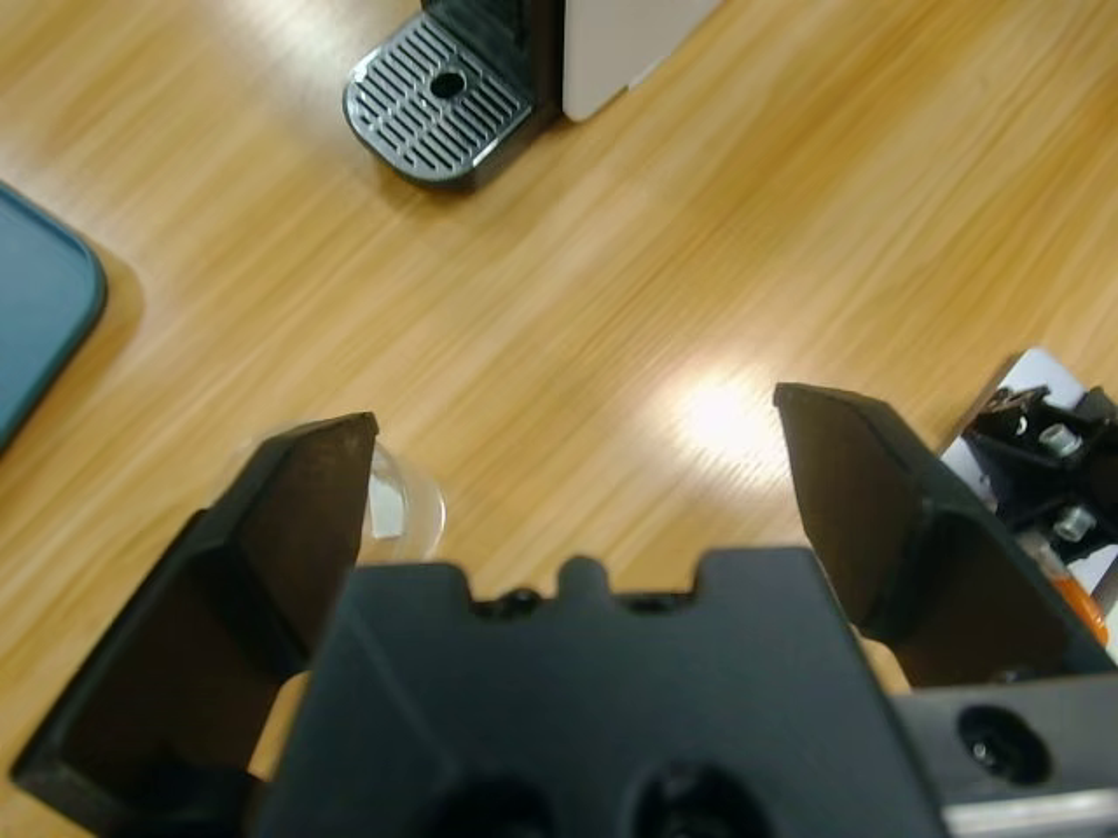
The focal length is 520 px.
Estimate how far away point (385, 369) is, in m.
0.281
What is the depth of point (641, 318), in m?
0.291
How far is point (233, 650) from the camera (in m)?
0.078
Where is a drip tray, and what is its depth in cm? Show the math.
Location: (428, 105)
Endpoints: (368, 54), (488, 156)
Size in pixels = √((488 - 368)² + (156 - 54)²) = 157 px
Actual size ≈ 8.5 cm
Depth = focal length × actual size / size in pixels = 520 × 8.5 / 157 = 28.2 cm
